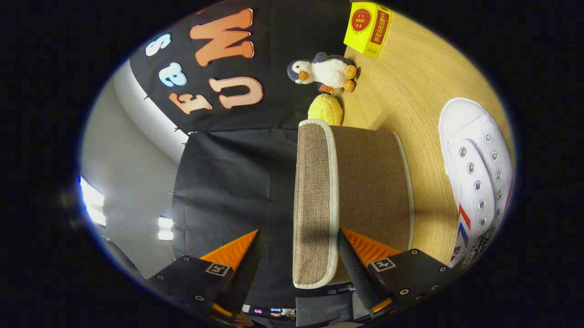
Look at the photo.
The black booth cloth at (227, 182) and the brown fabric storage box at (374, 182): which one is nearer to the camera?

brown fabric storage box

The yellow plush at (325, 109) and the penguin plush at (324, 70): which one is nearer to the camera?

penguin plush

The point at (376, 266) and the point at (369, 233): which one is nearer to the camera?

point at (376, 266)

The point at (388, 167) and the point at (382, 120): which one is nearer to the camera?

point at (388, 167)

The point at (334, 124) and the point at (329, 239): which one is nearer to the camera?

point at (329, 239)

Quick one: depth of the point at (258, 68), in centimetres? Leave out the unit.

56.0

Next, the distance between the black booth cloth at (227, 182) and the point at (329, 239). Use centimetres. Leave out the unit.

104.5

